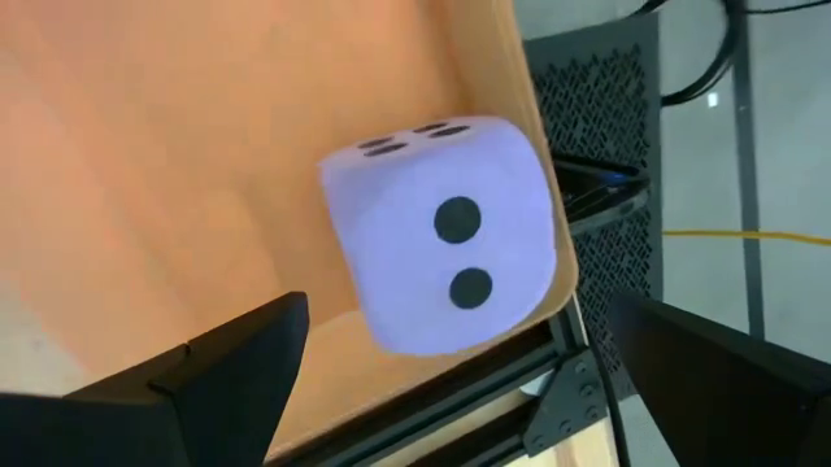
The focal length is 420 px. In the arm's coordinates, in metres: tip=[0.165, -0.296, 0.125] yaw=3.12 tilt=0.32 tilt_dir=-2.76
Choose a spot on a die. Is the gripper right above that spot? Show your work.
Die: pixel (436, 190)
Where the gripper would land: (418, 267)
Offset right in the picture ≈ 0.006 m
Offset up in the picture ≈ 0.026 m
Picture right, in the arm's axes = (cos(yaw), sin(yaw)) = (cos(3.12), sin(3.12)) = (-1.000, 0.022)
Picture up, in the arm's axes = (-sin(yaw), cos(yaw)) = (-0.022, -1.000)
Move = offset right × picture right + offset up × picture up = 0.006 × (-1.000, 0.022) + 0.026 × (-0.022, -1.000) = (-0.007, -0.026) m
New position = tip + move = (0.165, -0.296) + (-0.007, -0.026) = (0.158, -0.322) m
Length of the move = √((-0.007)² + (-0.026)²) = 0.027 m
Lined up (within 0.02 m)? 0.027 ≥ 0.02, so no
